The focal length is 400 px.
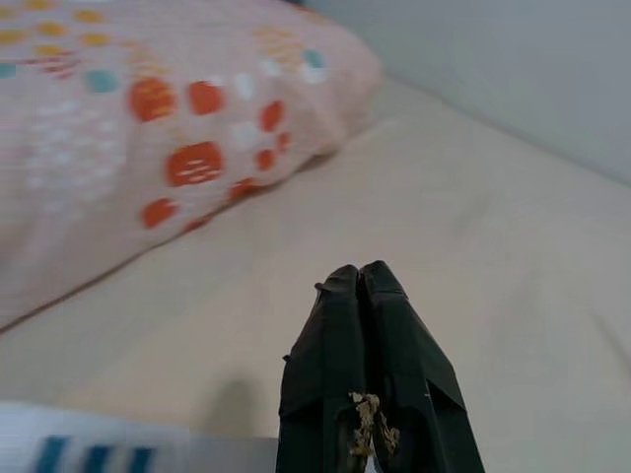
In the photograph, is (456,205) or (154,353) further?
(456,205)

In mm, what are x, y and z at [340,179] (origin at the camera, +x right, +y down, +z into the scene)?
(31, -58, 464)

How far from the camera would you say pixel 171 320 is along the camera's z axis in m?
0.261

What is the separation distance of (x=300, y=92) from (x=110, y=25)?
166 mm

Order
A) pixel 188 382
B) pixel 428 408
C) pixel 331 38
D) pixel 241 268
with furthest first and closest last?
1. pixel 331 38
2. pixel 241 268
3. pixel 188 382
4. pixel 428 408

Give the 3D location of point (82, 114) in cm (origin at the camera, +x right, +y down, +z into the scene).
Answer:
(-13.9, -6.9, 24.1)

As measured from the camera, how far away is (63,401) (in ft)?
0.678

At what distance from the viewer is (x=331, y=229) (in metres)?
0.380

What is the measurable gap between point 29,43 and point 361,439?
291 mm

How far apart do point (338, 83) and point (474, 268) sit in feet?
0.792

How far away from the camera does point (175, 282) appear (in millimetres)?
291

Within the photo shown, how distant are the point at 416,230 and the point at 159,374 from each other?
0.276 m

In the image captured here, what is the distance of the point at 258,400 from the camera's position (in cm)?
22.0

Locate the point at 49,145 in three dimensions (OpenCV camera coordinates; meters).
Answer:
(-0.150, -0.048, 0.228)

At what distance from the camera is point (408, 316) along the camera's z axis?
0.079 metres

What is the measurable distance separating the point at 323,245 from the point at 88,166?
0.192 meters

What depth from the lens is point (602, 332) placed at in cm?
32.7

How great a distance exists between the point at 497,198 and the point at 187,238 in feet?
1.242

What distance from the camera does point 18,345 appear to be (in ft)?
0.763

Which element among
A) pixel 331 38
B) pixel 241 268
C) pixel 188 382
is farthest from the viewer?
pixel 331 38

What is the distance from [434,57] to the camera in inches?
32.32

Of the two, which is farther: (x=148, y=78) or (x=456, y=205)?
(x=456, y=205)

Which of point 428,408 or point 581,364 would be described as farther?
point 581,364
